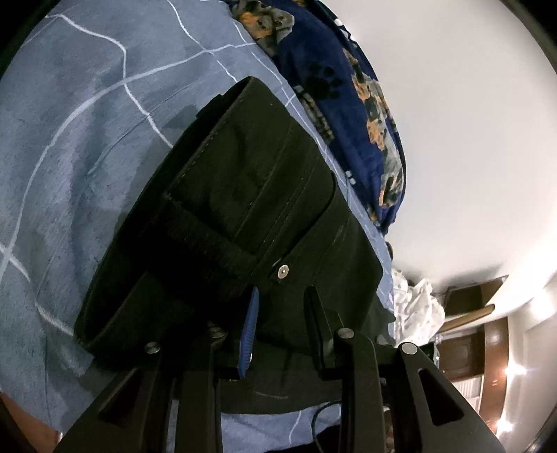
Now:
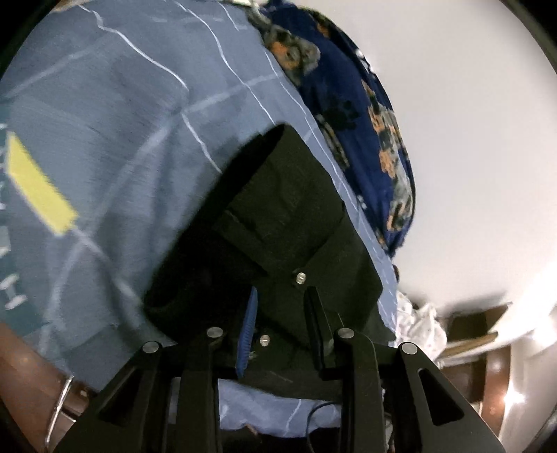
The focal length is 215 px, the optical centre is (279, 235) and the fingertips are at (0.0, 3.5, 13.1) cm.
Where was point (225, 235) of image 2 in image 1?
[174, 227]
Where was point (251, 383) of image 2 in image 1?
[238, 409]
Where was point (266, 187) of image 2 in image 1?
[226, 156]
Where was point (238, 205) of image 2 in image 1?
[188, 184]
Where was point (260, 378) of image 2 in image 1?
[249, 400]
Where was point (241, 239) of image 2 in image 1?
[195, 230]
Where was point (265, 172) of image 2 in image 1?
[221, 134]
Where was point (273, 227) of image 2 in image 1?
[237, 210]
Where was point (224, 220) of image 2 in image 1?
[170, 206]
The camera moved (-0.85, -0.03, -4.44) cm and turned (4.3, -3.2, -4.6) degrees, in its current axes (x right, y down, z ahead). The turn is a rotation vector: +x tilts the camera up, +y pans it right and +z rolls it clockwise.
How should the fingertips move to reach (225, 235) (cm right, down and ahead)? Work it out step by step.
In image 1: (174, 227)
Lens distortion: too large to triangulate
Depth by eye ≈ 12.5 cm
Right of the camera = (x - centre x) * depth / focal length = (225 - 279) * 12.5 / 215 = -3.1 cm
Down from the camera = (y - centre y) * depth / focal length = (235 - 235) * 12.5 / 215 = 0.0 cm
Offset = (right, down, depth) - fingertips = (-3.1, 0.0, 12.5) - (0.0, 3.5, 13.1) = (-3.1, -3.5, -0.6) cm
Between the fingers? no
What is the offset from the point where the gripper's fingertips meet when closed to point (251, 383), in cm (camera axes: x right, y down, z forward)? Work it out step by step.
In image 1: (238, 409)
Lens distortion: too large to triangulate
Depth by eye ≈ 13.8 cm
Right of the camera ≈ -2.2 cm
Down from the camera ≈ 11.5 cm
Offset = (right, down, depth) - fingertips = (-2.2, 11.5, 13.8) - (0.0, 3.5, 13.1) = (-2.2, 8.0, 0.7) cm
Between the fingers? no
